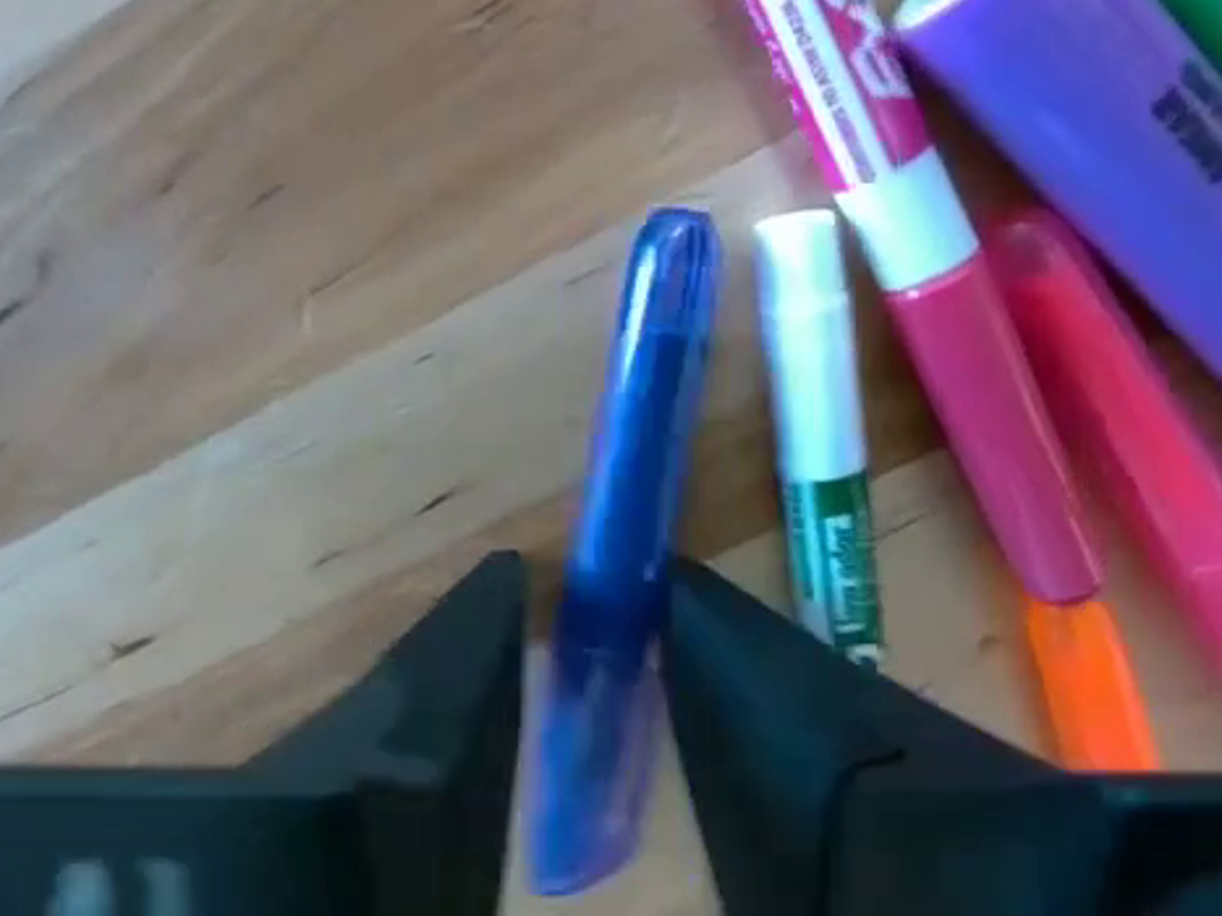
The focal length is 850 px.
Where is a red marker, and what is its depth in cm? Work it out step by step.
Position in the image: (977, 380)
Edge pixels: (888, 297), (981, 254)
Apparent size = √((981 - 888)² + (297 - 254)²) = 102 px
Actual size ≈ 1.0 cm
Depth = focal length × actual size / apparent size = 850 × 1.0 / 102 = 8.3 cm
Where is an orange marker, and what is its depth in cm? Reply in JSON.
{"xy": [1100, 718], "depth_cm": 11.1}
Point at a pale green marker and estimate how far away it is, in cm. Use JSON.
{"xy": [809, 344], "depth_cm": 8.7}
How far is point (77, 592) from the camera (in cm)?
10.3
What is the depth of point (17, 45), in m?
0.085
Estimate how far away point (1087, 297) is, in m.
0.092
